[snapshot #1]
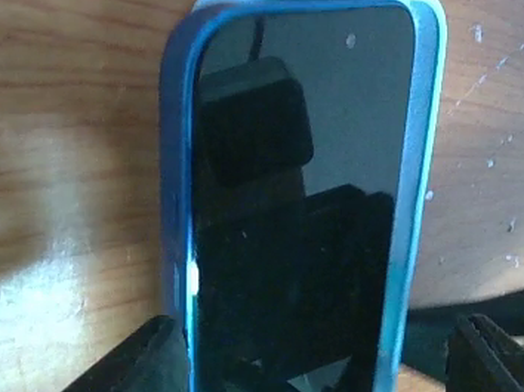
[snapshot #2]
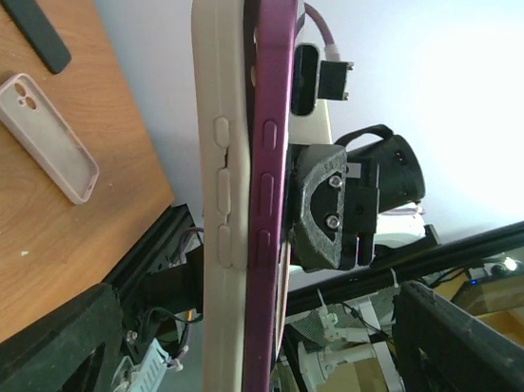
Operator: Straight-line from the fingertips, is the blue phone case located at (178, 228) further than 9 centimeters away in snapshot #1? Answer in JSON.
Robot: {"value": false}
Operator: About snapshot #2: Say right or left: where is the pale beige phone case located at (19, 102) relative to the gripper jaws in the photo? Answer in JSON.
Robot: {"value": "left"}
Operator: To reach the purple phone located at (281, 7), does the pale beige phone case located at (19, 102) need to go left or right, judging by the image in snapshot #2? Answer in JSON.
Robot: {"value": "right"}
